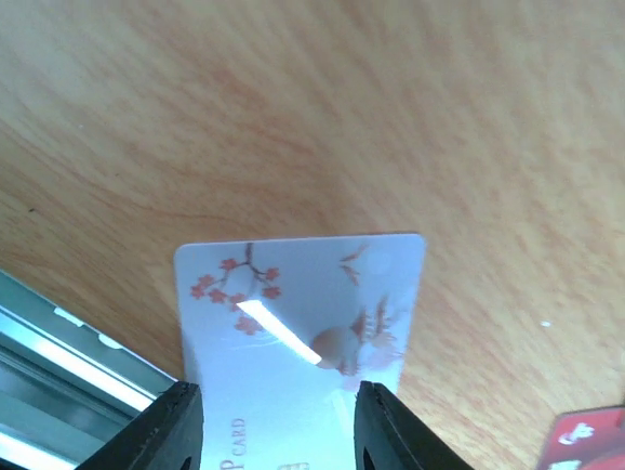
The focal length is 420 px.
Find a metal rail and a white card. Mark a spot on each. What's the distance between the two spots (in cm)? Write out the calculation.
Metal rail: at (20, 347), depth ≈ 10.4 cm
White card: at (295, 314), depth ≈ 9.4 cm
Offset across the image ≈ 6.8 cm
Depth offset = 10.4 - 9.4 = 1.0 cm
Distance = √(offset across the image² + depth offset²) = √(6.8² + 1.0²) = 6.9 cm
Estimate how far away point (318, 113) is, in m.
0.076
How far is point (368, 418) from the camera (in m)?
0.091
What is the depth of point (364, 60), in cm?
7.3
